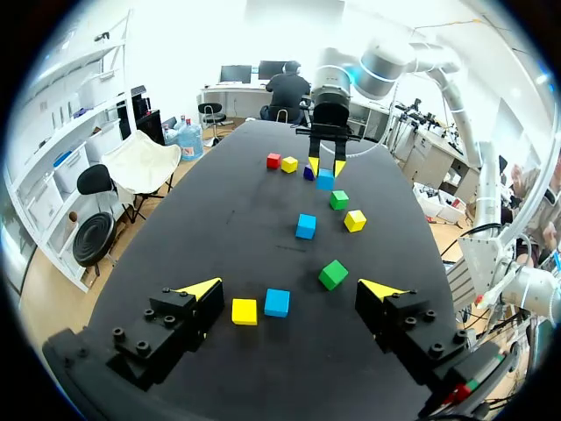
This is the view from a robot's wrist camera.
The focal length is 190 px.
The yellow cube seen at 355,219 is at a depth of 34.4 centimeters.
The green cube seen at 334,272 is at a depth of 26.0 centimeters.
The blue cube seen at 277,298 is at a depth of 22.3 centimeters.
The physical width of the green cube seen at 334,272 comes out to 4.0 centimeters.
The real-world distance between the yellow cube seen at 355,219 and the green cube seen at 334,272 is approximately 12.9 centimeters.
